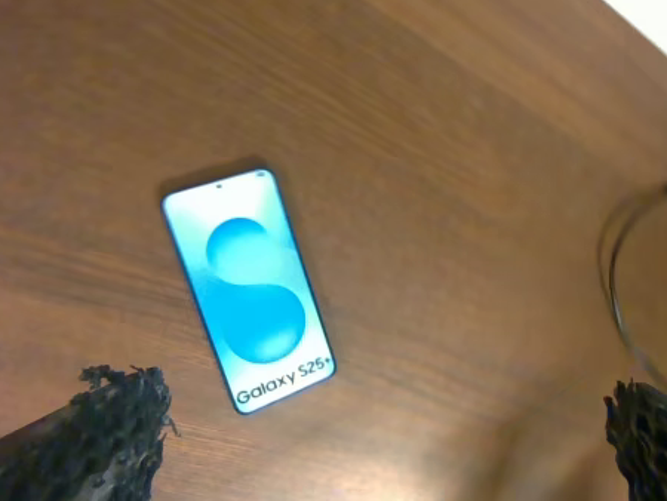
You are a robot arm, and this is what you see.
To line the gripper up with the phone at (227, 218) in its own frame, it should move 11 cm to the left and 6 cm down.
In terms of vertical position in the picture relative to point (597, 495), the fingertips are further up.
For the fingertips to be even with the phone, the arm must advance 22 cm.
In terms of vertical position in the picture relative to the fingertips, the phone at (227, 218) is further up.
